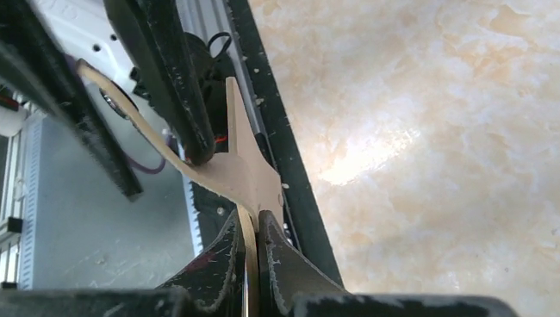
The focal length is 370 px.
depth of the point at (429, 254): 33.4 centimeters.
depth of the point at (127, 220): 52.9 centimeters.
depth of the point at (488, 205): 32.5 centimeters.
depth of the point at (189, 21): 62.1 centimeters.
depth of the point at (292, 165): 43.7 centimeters.
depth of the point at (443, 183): 34.9 centimeters.
